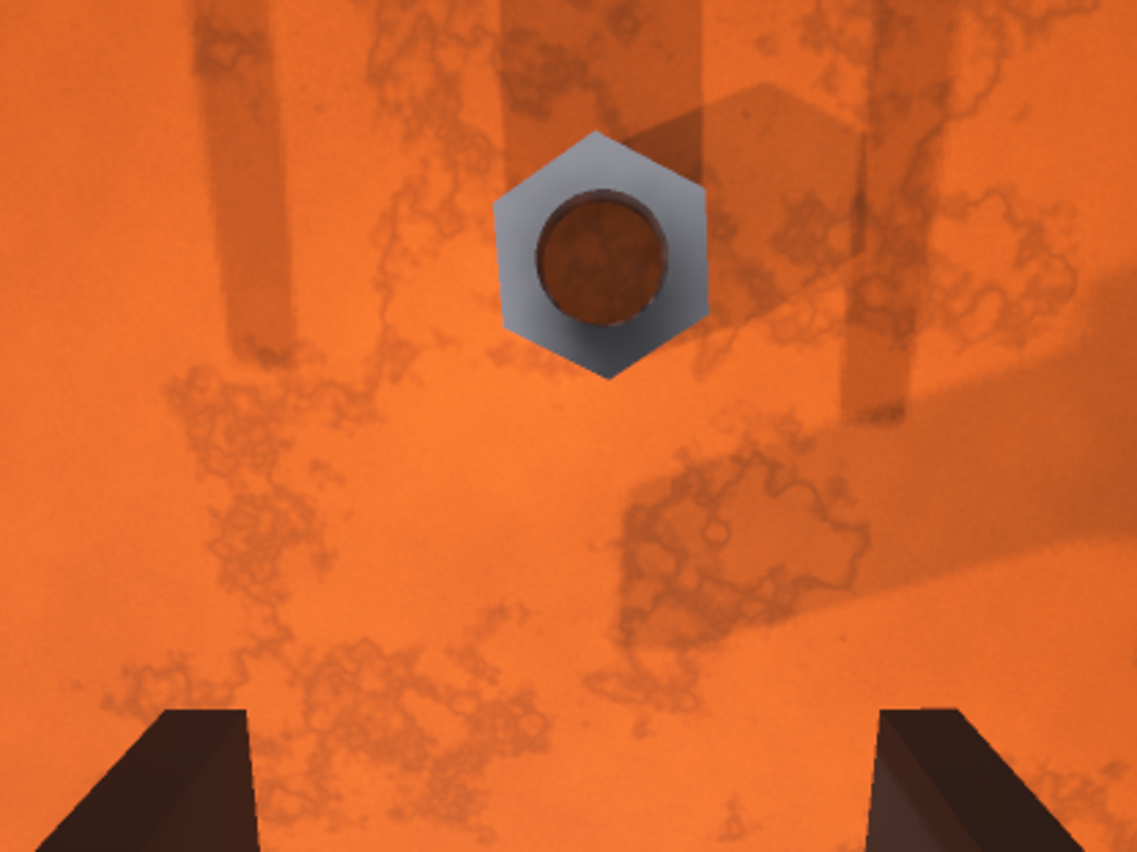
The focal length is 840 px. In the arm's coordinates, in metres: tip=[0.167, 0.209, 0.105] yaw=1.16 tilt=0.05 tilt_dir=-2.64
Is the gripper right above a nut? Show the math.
Nut: pixel (604, 176)
Spot straight below the gripper: (574, 684)
Gap right in the image: about 0.003 m
Gap up in the image: about 0.072 m
Image right, in the arm's axes = (cos(yaw), sin(yaw)) = (cos(1.16), sin(1.16)) = (0.399, 0.917)
Image up, in the arm's axes = (-sin(yaw), cos(yaw)) = (-0.917, 0.399)
Move = gap right * image right + gap up * image up = 0.003 * (0.399, 0.917) + 0.072 * (-0.917, 0.399) = (-0.065, 0.031) m
Target = tip + move = (0.167, 0.209) + (-0.065, 0.031) = (0.102, 0.240) m
Distance to move = sqrt((-0.065)^2 + 0.031^2) = 0.072 m
Lined up (within 0.02 m)? 0.072 >= 0.02, so no
